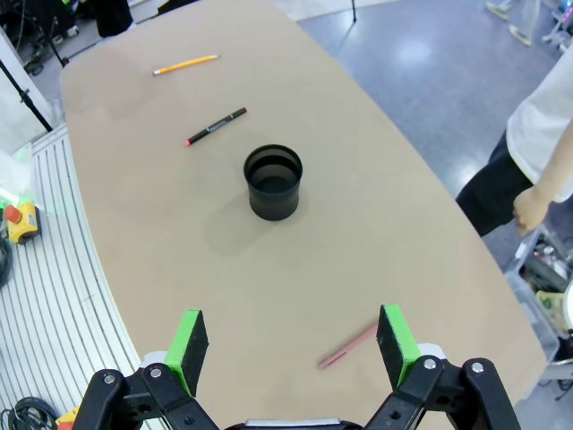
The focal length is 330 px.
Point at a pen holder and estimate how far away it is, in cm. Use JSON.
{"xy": [273, 166], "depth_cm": 51.1}
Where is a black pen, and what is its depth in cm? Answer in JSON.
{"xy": [242, 111], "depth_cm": 59.7}
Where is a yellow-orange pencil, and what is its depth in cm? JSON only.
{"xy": [211, 57], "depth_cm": 65.7}
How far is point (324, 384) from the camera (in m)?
0.44
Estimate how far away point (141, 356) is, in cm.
44.5
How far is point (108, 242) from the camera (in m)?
0.51
